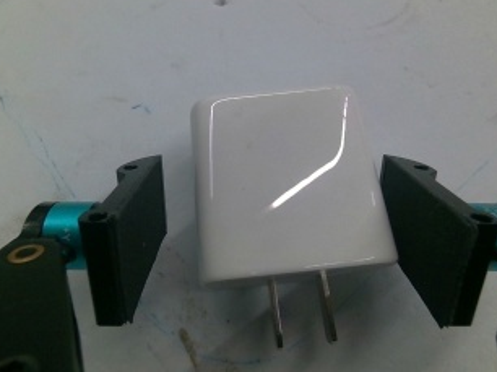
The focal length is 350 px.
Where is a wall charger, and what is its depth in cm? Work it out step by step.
Location: (289, 184)
Edges: (199, 226), (385, 209)
Apparent size = √((385 - 199)² + (226 - 209)²) = 187 px
Actual size ≈ 4.2 cm
Depth = focal length × actual size / apparent size = 350 × 4.2 / 187 = 7.9 cm
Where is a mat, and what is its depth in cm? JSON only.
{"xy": [59, 62], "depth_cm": 13.1}
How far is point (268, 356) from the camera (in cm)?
9.3
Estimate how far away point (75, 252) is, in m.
0.073
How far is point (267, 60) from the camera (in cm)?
13.0
